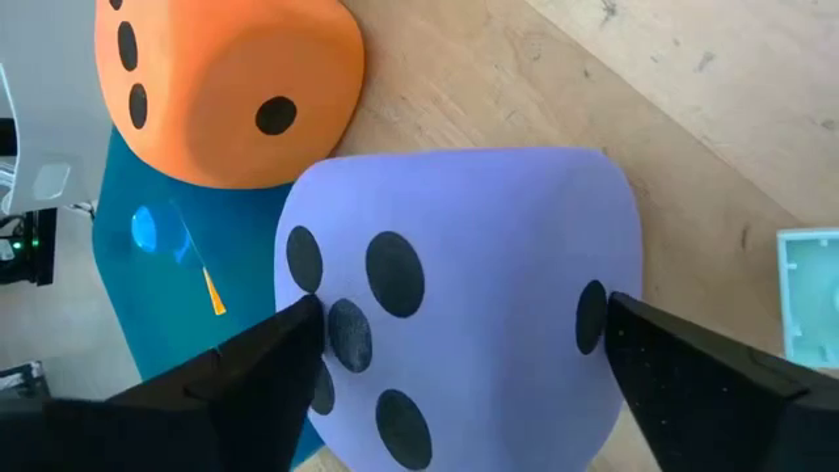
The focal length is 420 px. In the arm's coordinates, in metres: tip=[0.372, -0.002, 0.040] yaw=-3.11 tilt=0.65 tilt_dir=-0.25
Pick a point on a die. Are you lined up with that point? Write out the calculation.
Die: at (459, 302)
Where the gripper would land if lowered vertically: (462, 310)
Gap right in the image ~ 0.015 m
Gap up in the image ~ 0.014 m
Image right, in the arm's axes = (cos(yaw), sin(yaw)) = (cos(-3.11), sin(-3.11)) = (-1.000, -0.032)
Image up, in the arm's axes = (-sin(yaw), cos(yaw)) = (0.032, -1.000)
Move = gap right * image right + gap up * image up = 0.015 * (-1.000, -0.032) + 0.014 * (0.032, -1.000) = (-0.015, -0.014) m
New position = tip + move = (0.372, -0.002) + (-0.015, -0.014) = (0.357, -0.016) m
Length of the move = sqrt((-0.015)**2 + (-0.014)**2) = 0.021 m
Lined up (within 0.02 m)? 0.021 >= 0.02, so no
